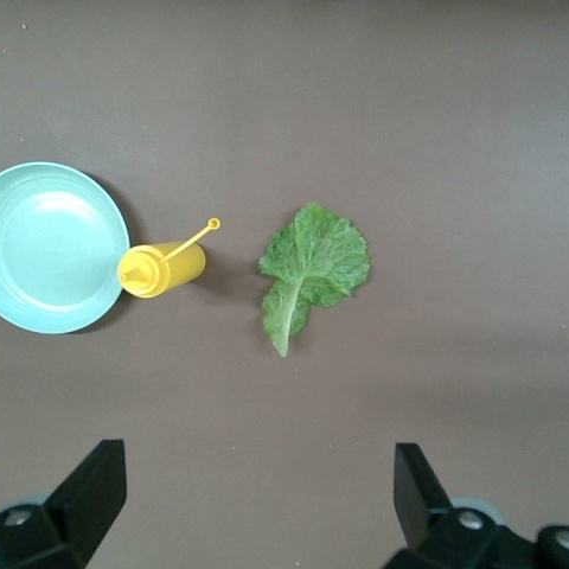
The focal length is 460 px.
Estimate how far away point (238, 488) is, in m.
0.585
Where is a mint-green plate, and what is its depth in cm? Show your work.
Position in the image: (45, 234)
Edges: (30, 330), (58, 165)
Size in pixels = sqrt((58 - 30)**2 + (330 - 165)**2) = 167 px
Physical size ~ 19.7 cm
Distance from the camera = focal length * physical size / size in pixels = 460 * 19.7 / 167 = 54.3 cm
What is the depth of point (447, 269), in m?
0.539
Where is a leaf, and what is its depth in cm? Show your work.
Position in the image: (317, 260)
Edges: (263, 309), (354, 227)
Size in pixels = sqrt((354 - 263)**2 + (309 - 227)**2) = 122 px
Physical size ~ 14.2 cm
Distance from the camera = focal length * physical size / size in pixels = 460 * 14.2 / 122 = 53.5 cm
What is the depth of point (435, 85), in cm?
51.3
